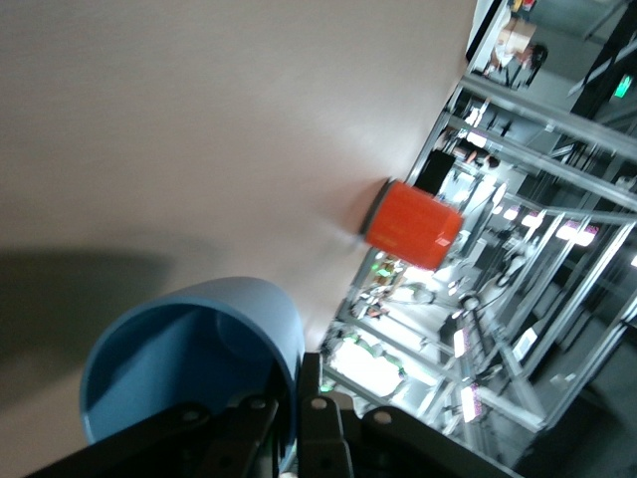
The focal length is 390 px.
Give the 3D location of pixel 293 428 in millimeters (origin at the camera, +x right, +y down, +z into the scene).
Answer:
(-10, 65, 134)

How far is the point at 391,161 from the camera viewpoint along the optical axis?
859mm

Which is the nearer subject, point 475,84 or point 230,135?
point 230,135

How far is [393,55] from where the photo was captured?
0.447m

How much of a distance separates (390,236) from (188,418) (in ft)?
2.794

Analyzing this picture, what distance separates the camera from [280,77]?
0.234m

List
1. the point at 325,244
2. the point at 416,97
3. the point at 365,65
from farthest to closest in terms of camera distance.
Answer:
the point at 416,97 → the point at 325,244 → the point at 365,65

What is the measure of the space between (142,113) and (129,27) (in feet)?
0.104

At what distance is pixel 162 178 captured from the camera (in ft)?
0.590

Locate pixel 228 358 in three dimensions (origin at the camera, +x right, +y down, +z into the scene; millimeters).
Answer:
(-52, 64, 214)

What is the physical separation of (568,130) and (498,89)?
0.268 metres

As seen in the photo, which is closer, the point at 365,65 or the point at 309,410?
the point at 309,410

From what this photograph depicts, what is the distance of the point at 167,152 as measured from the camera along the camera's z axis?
174 millimetres

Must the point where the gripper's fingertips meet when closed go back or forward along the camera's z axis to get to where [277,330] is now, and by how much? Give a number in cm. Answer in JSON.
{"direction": "back", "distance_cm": 2.6}

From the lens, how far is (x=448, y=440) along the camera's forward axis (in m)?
0.102

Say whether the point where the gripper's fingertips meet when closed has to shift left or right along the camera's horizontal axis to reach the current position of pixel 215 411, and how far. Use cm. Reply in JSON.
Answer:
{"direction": "left", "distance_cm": 4.0}

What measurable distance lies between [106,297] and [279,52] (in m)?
0.161

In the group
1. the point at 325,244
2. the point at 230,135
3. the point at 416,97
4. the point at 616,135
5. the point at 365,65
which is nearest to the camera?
the point at 230,135

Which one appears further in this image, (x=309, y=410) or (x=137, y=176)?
(x=137, y=176)

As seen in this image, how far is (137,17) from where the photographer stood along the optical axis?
0.418ft

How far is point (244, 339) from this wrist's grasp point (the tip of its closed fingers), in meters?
0.066

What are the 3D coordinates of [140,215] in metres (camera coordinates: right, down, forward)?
(-0.084, -0.013, 0.178)

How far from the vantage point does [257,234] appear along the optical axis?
0.328 metres

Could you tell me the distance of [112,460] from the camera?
9.2 cm

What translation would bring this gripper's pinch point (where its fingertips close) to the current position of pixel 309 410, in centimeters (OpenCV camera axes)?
(0.7, -1.2, -4.9)

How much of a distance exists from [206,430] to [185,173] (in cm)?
12.8

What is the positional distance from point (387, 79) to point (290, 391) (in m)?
0.439
